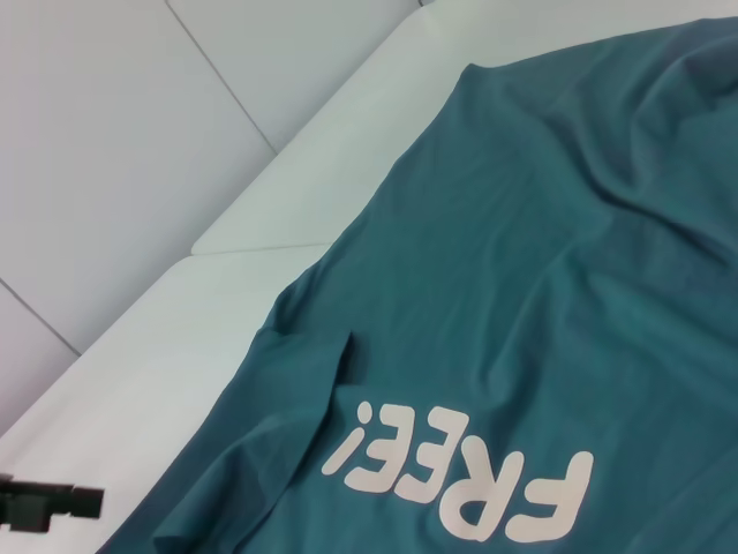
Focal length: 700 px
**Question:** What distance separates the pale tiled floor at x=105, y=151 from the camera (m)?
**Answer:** approx. 0.868 meters

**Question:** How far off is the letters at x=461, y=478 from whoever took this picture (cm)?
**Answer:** approx. 34.1 centimeters

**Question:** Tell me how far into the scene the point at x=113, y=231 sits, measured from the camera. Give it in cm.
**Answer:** approx. 88.3 centimeters

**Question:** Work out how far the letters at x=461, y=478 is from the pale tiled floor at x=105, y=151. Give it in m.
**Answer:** approx. 0.694 meters

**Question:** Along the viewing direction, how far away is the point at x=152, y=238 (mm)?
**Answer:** approx. 917 millimeters

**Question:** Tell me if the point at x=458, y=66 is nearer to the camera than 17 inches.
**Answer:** no

